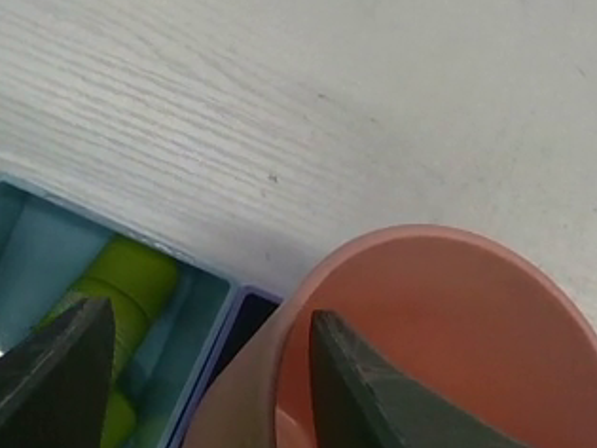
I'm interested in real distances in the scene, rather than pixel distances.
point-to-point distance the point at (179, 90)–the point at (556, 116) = 6.0 inches
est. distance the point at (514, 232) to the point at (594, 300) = 1.8 inches
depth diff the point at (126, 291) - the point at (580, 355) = 2.7 inches
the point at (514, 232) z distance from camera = 12.2 inches
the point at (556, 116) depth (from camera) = 12.2 inches
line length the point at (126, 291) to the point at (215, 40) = 3.9 inches
